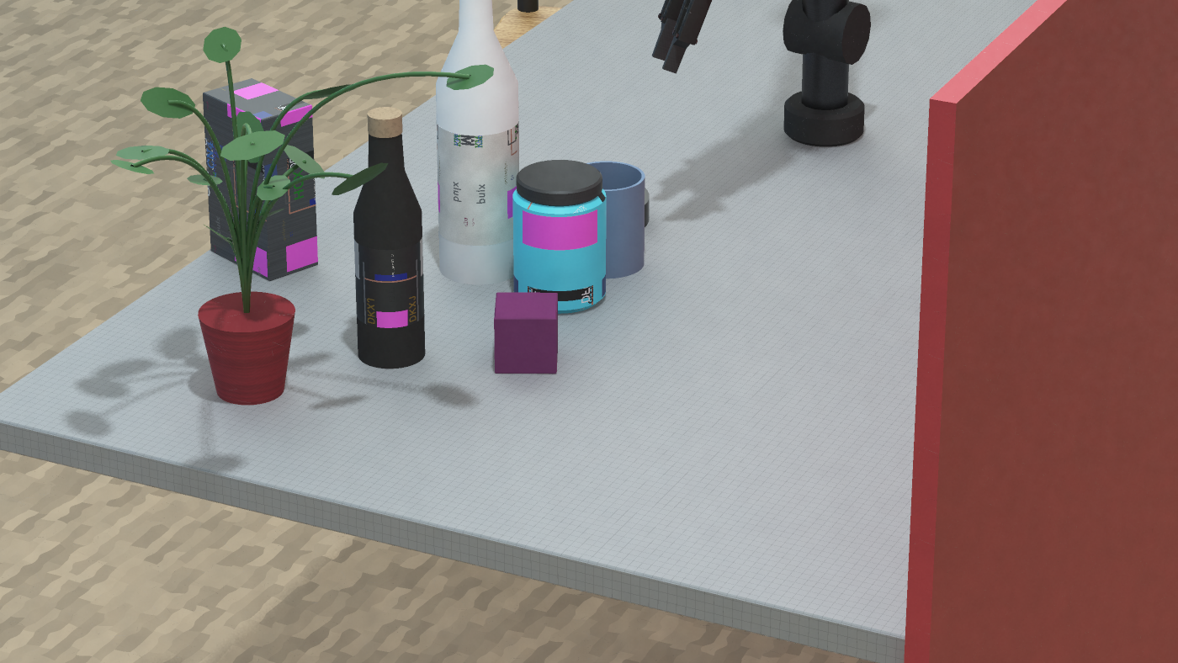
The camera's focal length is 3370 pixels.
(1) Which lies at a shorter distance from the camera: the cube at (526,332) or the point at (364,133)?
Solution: cube at (526,332)
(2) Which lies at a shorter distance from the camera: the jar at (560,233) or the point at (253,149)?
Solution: point at (253,149)
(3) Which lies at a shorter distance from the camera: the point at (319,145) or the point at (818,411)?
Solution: point at (818,411)
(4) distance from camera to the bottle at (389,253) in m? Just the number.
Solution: 2.94
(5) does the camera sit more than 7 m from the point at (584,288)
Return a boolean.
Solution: False
